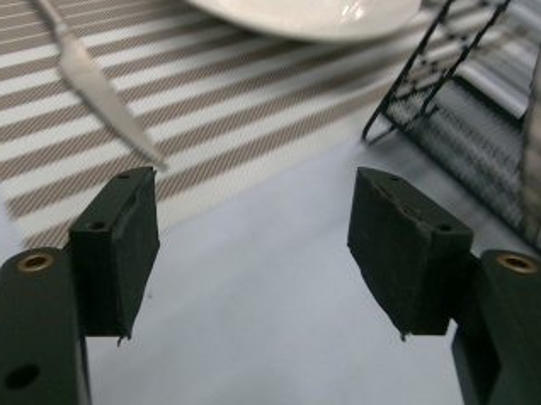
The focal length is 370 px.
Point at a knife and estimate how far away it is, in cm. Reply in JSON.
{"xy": [94, 79], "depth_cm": 21.8}
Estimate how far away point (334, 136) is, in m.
0.22
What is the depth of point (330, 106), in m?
0.24
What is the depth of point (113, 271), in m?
0.08
